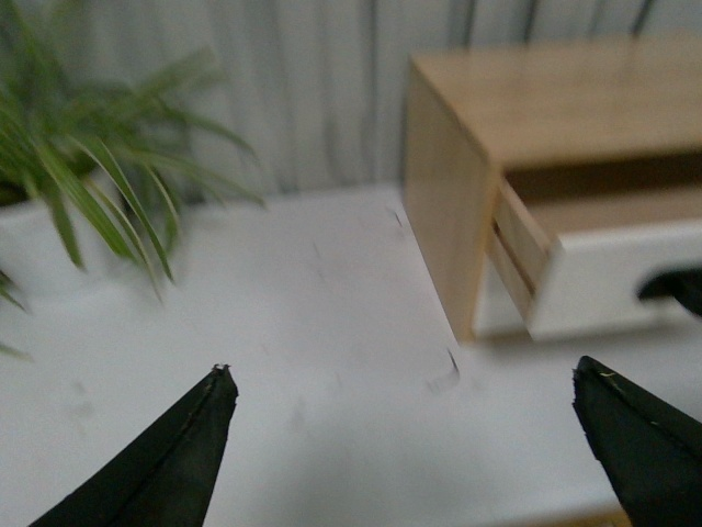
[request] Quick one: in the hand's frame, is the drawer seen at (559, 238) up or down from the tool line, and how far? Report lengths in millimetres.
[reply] In the gripper's frame, the vertical correction needed to align with the drawer seen at (559, 238) is 40 millimetres down.
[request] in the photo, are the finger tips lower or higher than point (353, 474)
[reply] In the photo, the finger tips appear higher than point (353, 474).
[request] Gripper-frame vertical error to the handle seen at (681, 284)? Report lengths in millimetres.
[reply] The up/down move of the end effector in its own frame that lines it up with the handle seen at (681, 284) is 70 millimetres down.
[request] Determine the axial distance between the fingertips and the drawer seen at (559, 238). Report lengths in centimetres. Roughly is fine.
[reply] About 15 centimetres, forward only.
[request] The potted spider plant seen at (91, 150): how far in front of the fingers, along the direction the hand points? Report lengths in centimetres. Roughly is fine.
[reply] Something like 34 centimetres.
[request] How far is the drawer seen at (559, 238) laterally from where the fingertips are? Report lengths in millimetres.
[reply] 111 millimetres right to line up with the drawer seen at (559, 238).
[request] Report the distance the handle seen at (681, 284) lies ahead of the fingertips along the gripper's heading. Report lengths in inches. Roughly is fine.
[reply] 6 inches from the fingertips.
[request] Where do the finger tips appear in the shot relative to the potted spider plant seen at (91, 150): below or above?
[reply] The finger tips appear below the potted spider plant seen at (91, 150) in the shot.
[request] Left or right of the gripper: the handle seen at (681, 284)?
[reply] Right, I think.
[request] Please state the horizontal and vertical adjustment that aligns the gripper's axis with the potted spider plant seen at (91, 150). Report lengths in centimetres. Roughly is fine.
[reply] The alignment correction needed for the potted spider plant seen at (91, 150) in the end effector's frame is 25 centimetres left and 4 centimetres down.
